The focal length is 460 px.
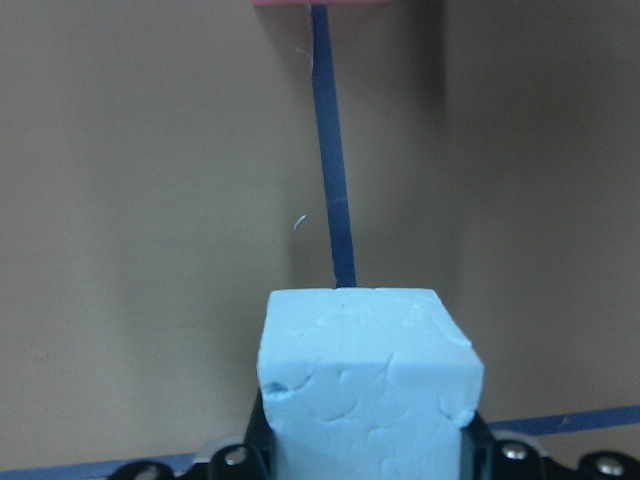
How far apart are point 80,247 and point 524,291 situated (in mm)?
216

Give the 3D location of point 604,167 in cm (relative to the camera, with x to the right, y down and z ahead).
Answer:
(13.2, -3.5, 21.7)

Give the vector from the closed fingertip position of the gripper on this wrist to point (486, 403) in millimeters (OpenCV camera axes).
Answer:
(71, 25, 76)

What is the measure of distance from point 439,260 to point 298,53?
11.6cm

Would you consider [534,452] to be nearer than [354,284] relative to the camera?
Yes

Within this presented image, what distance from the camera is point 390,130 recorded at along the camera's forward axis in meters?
0.214

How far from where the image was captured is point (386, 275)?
0.225 m

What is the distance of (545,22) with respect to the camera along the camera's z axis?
0.207 meters

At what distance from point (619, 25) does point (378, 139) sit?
0.119 m

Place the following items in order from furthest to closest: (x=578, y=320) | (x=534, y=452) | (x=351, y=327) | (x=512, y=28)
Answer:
(x=578, y=320)
(x=512, y=28)
(x=351, y=327)
(x=534, y=452)

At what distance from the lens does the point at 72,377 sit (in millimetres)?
233

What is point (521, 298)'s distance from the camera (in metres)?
0.227

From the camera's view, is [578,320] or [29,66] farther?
[578,320]

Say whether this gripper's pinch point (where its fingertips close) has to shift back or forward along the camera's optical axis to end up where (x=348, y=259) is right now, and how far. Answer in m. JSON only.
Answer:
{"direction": "forward", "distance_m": 0.064}

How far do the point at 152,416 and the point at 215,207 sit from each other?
11.3 cm

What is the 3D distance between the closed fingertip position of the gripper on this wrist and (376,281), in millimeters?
77

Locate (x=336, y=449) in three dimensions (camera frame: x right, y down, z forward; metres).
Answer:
(0.003, 0.050, 0.111)

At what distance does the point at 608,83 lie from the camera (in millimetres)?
211

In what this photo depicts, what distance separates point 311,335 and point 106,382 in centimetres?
15.8

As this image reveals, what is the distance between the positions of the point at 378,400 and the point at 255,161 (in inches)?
5.30

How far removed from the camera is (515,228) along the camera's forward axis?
22.2cm

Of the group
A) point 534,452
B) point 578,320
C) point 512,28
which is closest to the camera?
point 534,452

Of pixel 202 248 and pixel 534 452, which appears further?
pixel 202 248

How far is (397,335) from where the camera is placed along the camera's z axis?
0.412ft

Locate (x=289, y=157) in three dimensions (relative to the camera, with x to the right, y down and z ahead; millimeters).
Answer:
(-15, -39, 216)

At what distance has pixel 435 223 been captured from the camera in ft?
0.726

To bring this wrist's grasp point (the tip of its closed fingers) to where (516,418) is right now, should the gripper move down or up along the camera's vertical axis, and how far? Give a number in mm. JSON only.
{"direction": "down", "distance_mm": 33}
